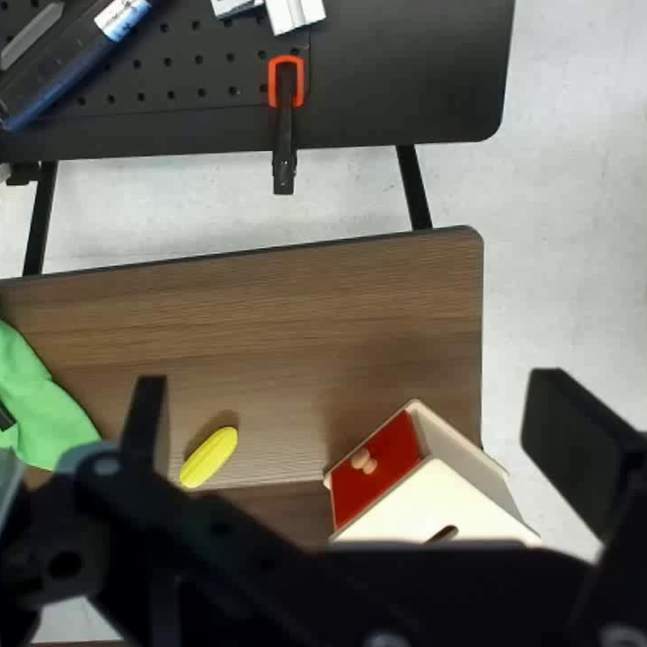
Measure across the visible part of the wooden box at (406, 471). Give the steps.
Physical span ≈ 17.8 cm
Edges: (327, 471), (505, 472)
Span in pixels = √((505 − 327)² + (472 − 471)²) = 178 px
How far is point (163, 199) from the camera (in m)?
1.315
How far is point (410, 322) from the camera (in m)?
0.645
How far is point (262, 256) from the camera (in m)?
0.635
